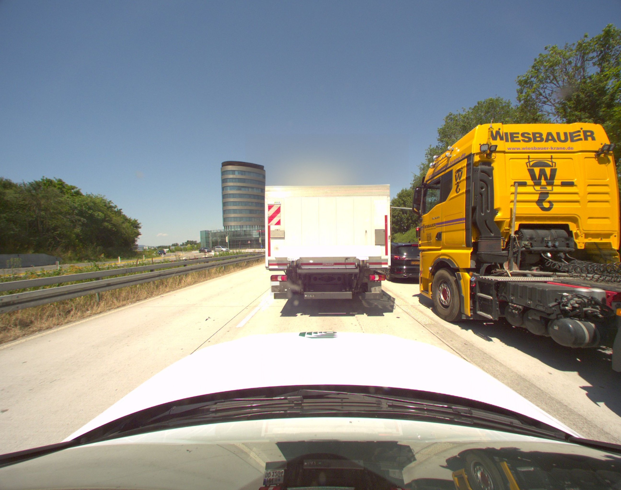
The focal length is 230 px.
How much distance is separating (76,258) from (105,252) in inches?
245

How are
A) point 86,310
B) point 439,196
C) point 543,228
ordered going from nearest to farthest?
point 543,228 < point 439,196 < point 86,310

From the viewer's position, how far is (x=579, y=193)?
3903 millimetres

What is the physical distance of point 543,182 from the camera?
3952 mm

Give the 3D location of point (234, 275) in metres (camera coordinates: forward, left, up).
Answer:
(12.30, 4.23, -1.64)

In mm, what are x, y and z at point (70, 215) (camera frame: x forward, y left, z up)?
(25781, 27080, 3052)

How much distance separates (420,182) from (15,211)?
33.8 m

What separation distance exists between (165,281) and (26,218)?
24.1 m

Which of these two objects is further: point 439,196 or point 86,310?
point 86,310

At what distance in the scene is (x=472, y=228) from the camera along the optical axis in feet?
13.8

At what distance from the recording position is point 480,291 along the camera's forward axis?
3.83m

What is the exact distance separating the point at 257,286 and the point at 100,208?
3882cm

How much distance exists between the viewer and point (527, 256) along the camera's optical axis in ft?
13.6

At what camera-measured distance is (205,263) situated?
43.9 feet

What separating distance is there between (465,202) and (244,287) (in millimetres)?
7258

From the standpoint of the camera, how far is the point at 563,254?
4276 mm

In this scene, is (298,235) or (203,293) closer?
(298,235)

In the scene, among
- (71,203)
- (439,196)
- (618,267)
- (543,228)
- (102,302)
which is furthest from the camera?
(71,203)

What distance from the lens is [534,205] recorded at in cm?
390

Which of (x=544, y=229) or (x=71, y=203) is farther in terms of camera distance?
(x=71, y=203)

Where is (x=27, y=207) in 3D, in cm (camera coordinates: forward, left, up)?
(2344, 2898, 364)

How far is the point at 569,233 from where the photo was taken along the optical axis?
13.0 ft

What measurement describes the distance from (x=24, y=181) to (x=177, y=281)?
2727cm
